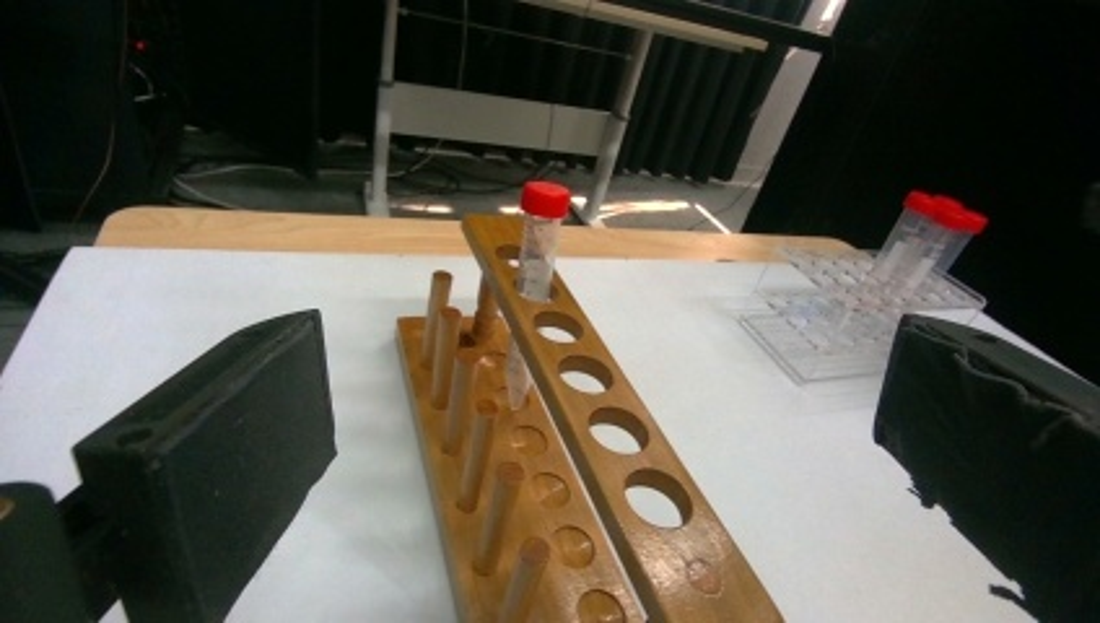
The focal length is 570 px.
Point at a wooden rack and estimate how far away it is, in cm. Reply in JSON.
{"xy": [647, 580], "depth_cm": 15.7}
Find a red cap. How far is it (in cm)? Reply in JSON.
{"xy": [543, 201], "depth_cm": 24.3}
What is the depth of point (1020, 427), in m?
0.065
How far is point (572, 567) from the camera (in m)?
0.234
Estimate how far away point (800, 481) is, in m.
0.329
